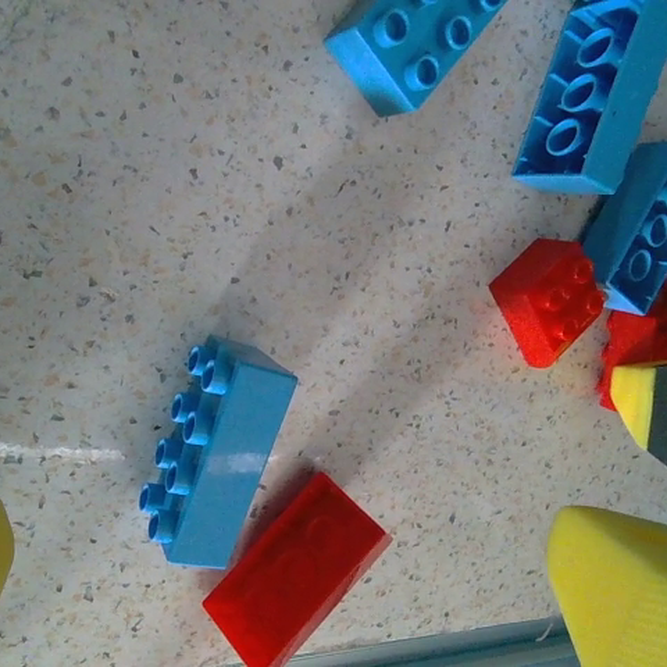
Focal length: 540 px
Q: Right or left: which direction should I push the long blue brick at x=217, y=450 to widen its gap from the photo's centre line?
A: Left.
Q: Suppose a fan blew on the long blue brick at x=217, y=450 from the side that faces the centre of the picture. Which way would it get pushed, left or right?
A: Left.
